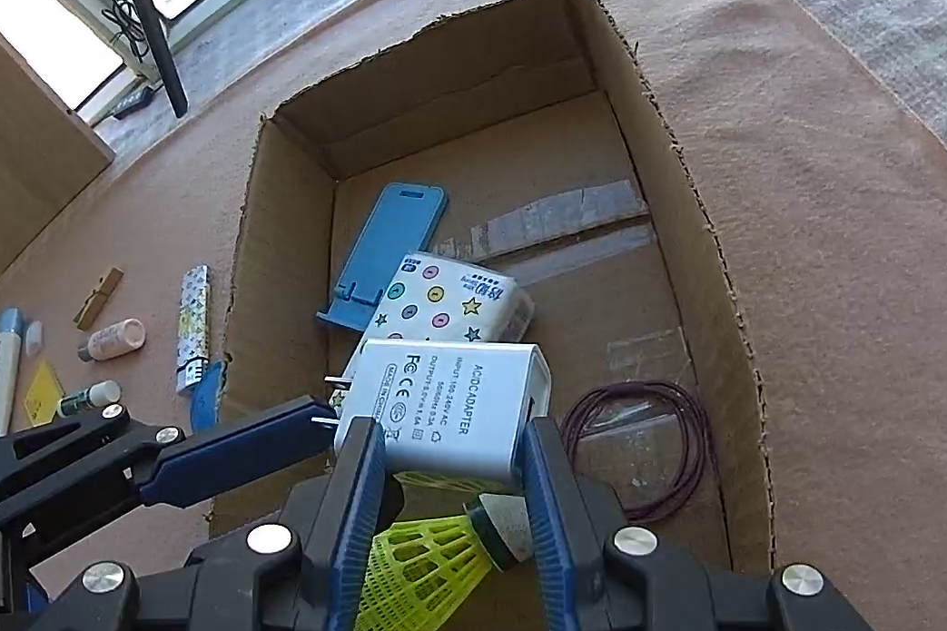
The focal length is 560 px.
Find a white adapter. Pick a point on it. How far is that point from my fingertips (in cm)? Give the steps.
Where the fingertips would meet: at (455, 444), depth ≈ 12.9 cm
White adapter: at (448, 405), depth ≈ 12.6 cm
Ahead = object depth − fingertip depth = 12.6 − 12.9 = -0.3 cm
Right of the fingertips ≈ -0.1 cm
Down from the fingertips ≈ -1.0 cm
Straight-line distance = √(ahead² + right² + down²) = √((-0.3)² + (-0.1)² + (-1.0)²) = 1.0 cm
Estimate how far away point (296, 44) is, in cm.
41.6
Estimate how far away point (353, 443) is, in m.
0.108
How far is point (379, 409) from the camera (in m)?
0.131
